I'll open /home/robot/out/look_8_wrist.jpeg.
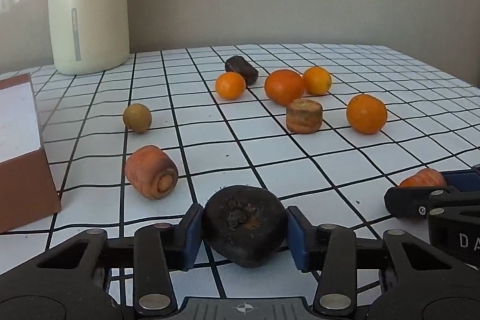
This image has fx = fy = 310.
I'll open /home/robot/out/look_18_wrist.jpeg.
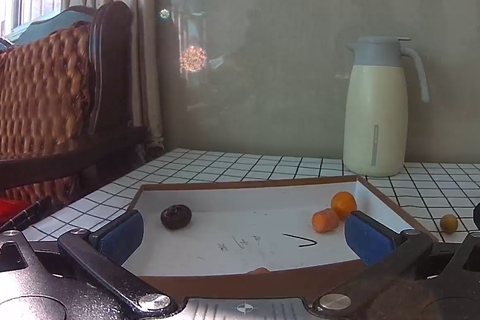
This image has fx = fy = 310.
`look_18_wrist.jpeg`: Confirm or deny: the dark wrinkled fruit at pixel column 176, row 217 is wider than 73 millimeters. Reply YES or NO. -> NO
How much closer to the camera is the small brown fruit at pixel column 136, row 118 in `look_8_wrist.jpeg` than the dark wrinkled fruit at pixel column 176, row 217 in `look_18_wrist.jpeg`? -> 135 millimeters
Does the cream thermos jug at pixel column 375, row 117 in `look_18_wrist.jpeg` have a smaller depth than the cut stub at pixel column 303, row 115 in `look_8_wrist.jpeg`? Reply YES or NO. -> NO
